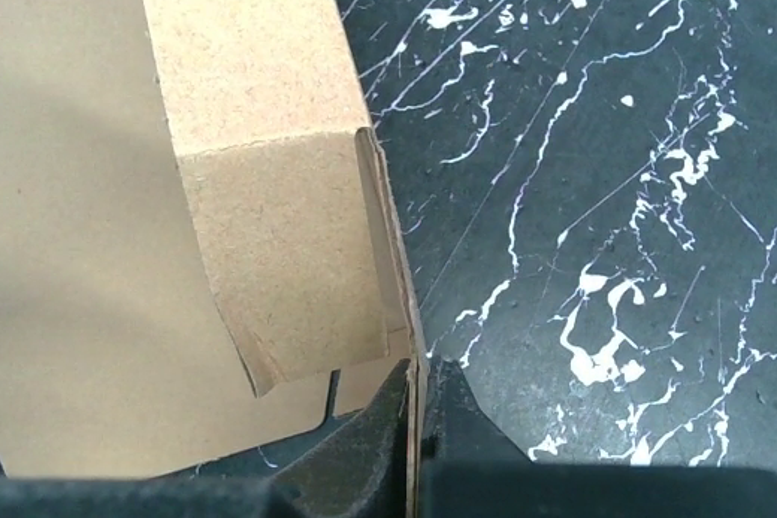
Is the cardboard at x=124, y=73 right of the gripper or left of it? Left
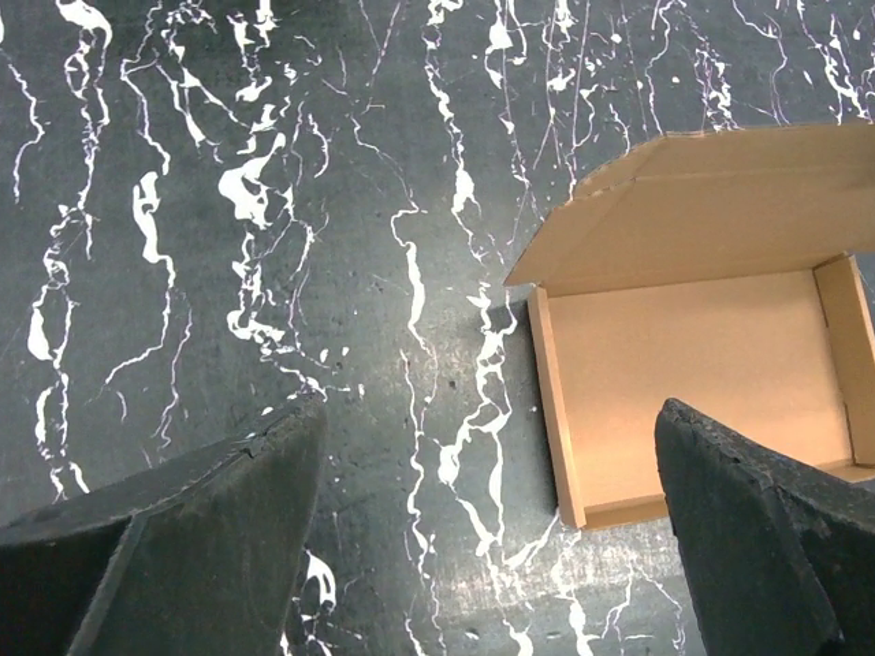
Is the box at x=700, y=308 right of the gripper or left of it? Right
